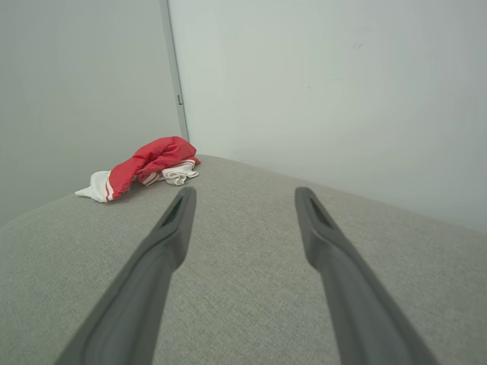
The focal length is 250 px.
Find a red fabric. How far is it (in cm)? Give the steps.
Pixel: (169, 150)
Edge pixels: (108, 180), (191, 145)
Apparent size = sqrt((191 - 108)^2 + (180 - 145)^2) = 90 px
Physical size ≈ 19.2 cm
Depth = focal length * physical size / apparent size = 250 * 19.2 / 90 = 53.3 cm
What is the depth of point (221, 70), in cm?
79.9
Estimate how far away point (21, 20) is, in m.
0.58
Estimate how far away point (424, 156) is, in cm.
50.2
